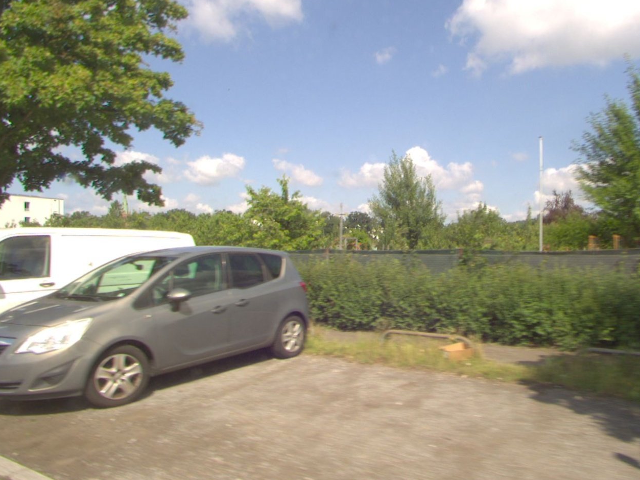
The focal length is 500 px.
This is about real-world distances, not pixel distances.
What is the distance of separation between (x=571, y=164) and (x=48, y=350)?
10.7 meters

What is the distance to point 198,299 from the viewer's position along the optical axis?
6.12m

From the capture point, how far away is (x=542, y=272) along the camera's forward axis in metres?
8.43

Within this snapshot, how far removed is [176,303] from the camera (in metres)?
5.82

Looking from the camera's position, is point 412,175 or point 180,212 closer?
point 180,212

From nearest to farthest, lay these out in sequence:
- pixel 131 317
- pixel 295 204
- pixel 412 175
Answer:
pixel 131 317 → pixel 295 204 → pixel 412 175

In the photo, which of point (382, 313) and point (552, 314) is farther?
point (382, 313)

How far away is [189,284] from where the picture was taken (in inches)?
269

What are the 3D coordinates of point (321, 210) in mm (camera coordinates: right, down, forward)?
(110, -1221, 21552)

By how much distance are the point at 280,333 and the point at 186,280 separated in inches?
59.5

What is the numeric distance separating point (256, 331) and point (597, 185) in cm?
846

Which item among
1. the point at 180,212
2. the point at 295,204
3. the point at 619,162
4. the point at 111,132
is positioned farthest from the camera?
the point at 180,212

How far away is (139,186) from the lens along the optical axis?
39.7ft

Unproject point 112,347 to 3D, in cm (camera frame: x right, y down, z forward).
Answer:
(-206, 104, 528)

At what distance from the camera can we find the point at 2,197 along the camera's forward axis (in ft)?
32.0

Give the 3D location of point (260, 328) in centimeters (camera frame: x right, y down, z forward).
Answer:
(-79, 115, 687)

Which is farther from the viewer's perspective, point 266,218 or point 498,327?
point 266,218

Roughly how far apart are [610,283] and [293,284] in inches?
196

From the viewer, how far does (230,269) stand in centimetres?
670

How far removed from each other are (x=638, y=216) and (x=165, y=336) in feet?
30.3

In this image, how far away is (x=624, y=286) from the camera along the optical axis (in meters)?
7.11

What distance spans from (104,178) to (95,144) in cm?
118

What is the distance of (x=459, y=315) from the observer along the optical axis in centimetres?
855
